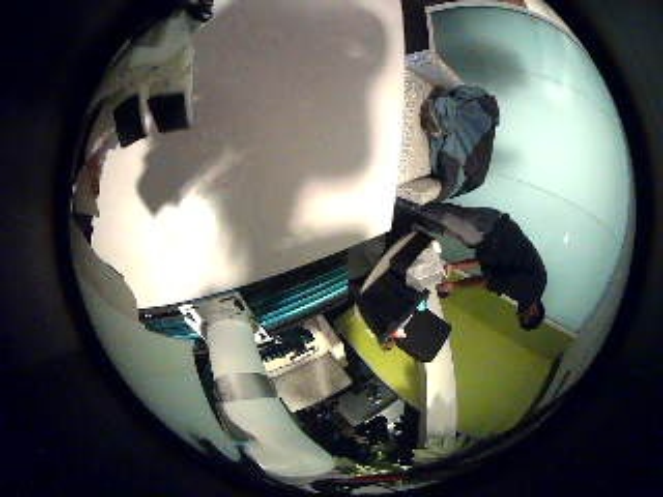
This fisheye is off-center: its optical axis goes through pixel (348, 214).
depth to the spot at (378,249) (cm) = 169.4
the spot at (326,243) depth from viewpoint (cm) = 24.7
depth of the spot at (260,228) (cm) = 17.4
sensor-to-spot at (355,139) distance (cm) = 21.4
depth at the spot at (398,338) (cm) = 78.7
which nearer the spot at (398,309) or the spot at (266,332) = spot at (266,332)
